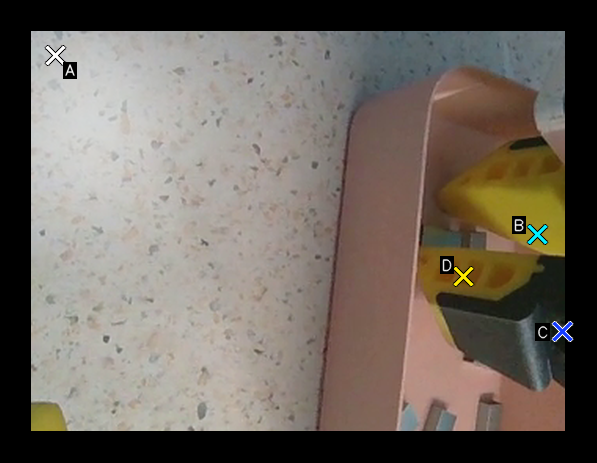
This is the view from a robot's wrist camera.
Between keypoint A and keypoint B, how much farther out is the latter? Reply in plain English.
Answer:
Keypoint B is farther by 0.077 meters.
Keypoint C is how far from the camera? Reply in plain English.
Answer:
Roughly 0.199 meters.
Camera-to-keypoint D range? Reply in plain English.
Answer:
Approximately 0.216 meters.
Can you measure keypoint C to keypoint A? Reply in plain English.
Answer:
I'd say 0.175 meters.
